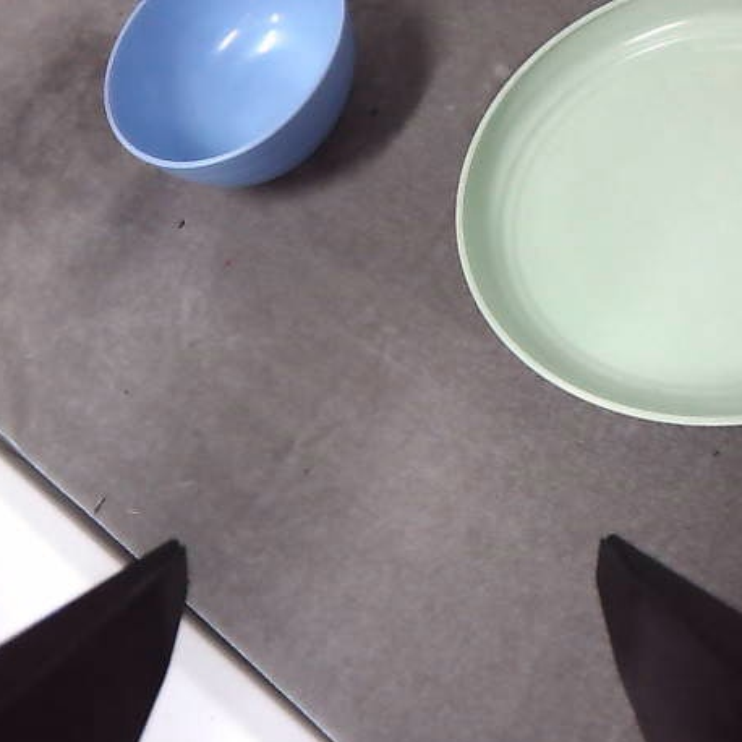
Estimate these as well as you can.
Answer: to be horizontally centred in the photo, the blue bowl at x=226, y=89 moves right.
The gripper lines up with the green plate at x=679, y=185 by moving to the right.
